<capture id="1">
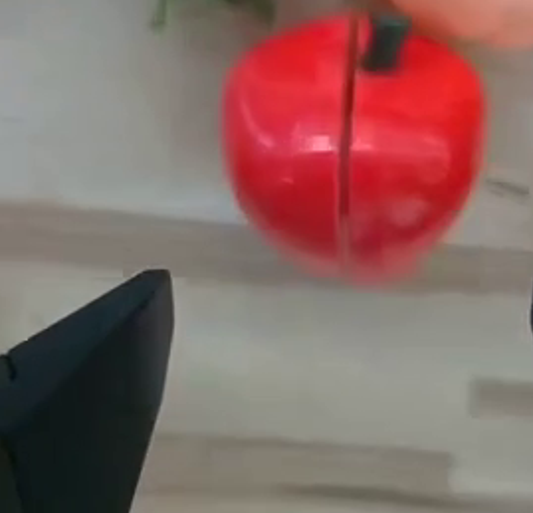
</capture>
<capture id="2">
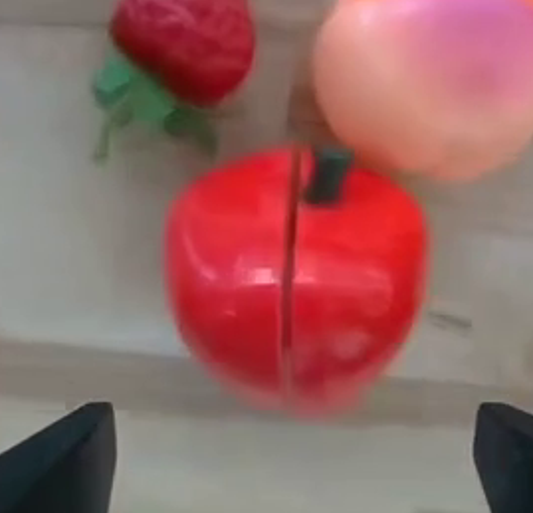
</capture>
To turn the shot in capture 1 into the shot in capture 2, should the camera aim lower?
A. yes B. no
B.
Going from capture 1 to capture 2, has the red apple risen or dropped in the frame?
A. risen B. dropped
B.
